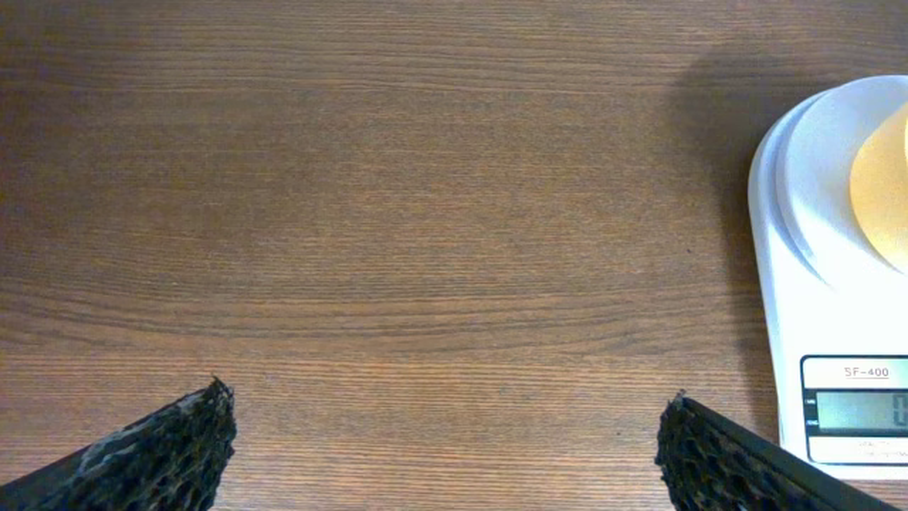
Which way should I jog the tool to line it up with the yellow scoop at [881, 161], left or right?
right
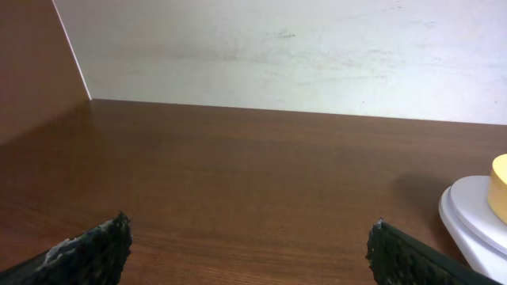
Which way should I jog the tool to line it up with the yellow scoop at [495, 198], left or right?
right
